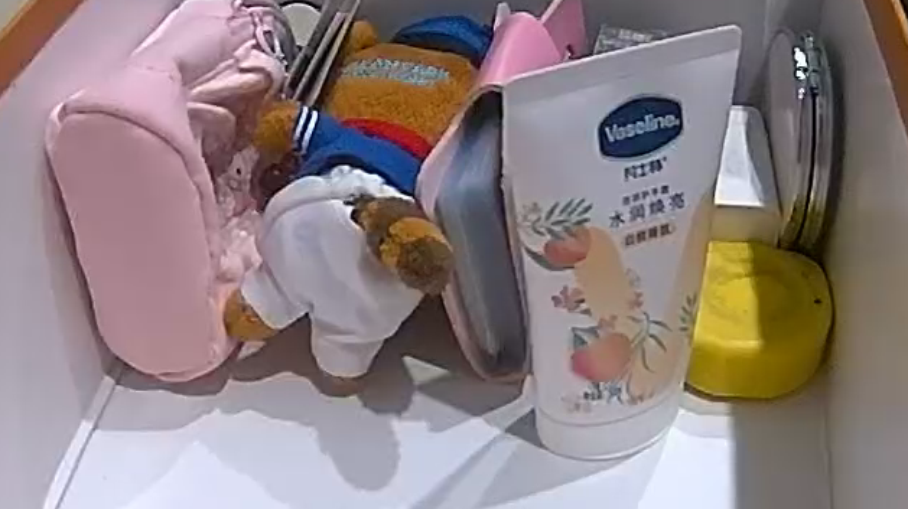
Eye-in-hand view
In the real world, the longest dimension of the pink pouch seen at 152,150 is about 109 millimetres.
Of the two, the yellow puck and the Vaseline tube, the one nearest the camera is the Vaseline tube.
